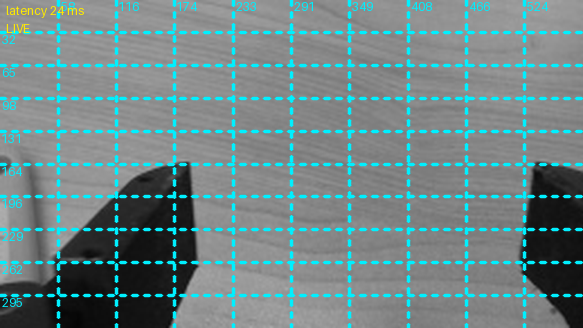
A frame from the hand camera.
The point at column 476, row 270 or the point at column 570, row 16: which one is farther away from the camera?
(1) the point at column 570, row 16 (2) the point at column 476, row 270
(1)
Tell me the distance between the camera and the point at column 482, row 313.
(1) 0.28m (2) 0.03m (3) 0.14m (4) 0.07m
(3)
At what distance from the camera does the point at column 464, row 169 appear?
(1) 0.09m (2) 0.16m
(2)
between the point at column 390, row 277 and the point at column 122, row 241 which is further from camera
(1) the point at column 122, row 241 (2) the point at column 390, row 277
(2)
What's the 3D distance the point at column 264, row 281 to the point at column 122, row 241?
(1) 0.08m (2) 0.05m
(1)
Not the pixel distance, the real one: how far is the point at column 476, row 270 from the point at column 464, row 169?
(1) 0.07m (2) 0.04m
(2)
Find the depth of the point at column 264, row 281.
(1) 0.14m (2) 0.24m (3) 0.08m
(1)
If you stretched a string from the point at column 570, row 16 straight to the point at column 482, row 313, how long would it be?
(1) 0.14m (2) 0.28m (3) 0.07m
(1)
